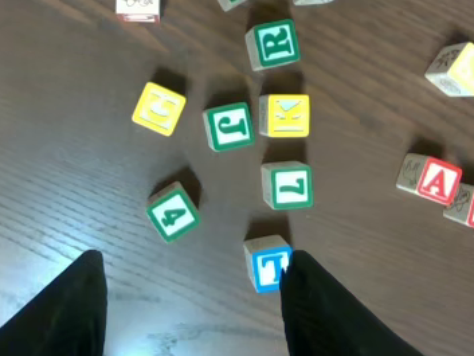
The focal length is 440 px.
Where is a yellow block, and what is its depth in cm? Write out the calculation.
Pixel: (156, 112)
Opposite edges: (140, 101), (179, 118)
Span in the image = √((179 - 140)² + (118 - 101)²) = 43 px
Actual span ≈ 3.0 cm
Depth = focal length · actual span / span in the image = 440 · 3.0 / 43 = 30.7 cm
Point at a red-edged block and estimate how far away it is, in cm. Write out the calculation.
Pixel: (439, 179)
Opposite edges: (432, 199), (446, 163)
Span in the image = √((446 - 432)² + (199 - 163)²) = 39 px
Actual span ≈ 2.9 cm
Depth = focal length · actual span / span in the image = 440 · 2.9 / 39 = 32.7 cm
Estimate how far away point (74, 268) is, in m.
0.083
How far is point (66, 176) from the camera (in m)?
0.333
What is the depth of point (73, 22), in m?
0.330
